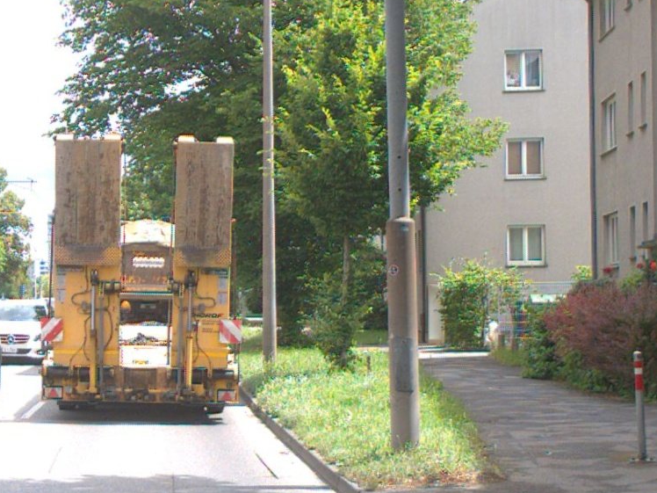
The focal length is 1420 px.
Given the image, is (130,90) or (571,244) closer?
(130,90)

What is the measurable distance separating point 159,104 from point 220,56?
2903 mm

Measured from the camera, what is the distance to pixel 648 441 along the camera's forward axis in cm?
1391

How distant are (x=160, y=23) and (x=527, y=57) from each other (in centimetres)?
1271

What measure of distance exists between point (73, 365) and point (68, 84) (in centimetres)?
2603

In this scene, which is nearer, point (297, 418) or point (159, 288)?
point (297, 418)

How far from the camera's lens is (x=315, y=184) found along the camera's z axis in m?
22.9

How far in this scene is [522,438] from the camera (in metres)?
14.6

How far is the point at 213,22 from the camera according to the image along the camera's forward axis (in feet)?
124

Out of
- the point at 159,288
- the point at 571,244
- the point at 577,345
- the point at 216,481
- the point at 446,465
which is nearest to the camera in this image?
the point at 446,465

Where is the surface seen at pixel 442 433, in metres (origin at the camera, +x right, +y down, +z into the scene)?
(1.02, 1.61, 12.97)

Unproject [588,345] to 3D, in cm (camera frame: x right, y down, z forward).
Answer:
(386, 143, 2193)

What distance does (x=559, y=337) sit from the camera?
82.6ft

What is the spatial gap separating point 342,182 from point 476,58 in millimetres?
24149

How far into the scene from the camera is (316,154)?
2263 cm

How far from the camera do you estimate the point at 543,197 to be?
45447 mm

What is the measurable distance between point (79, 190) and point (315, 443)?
4876 millimetres

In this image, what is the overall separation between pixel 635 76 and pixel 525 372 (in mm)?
8121

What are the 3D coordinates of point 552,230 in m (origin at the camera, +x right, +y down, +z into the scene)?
(6.89, -0.45, 45.40)

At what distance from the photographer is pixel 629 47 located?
106 ft

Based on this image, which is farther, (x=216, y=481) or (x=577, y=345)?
(x=577, y=345)

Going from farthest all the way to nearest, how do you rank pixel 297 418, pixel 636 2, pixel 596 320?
pixel 636 2 → pixel 596 320 → pixel 297 418

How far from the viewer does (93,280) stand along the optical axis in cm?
1740
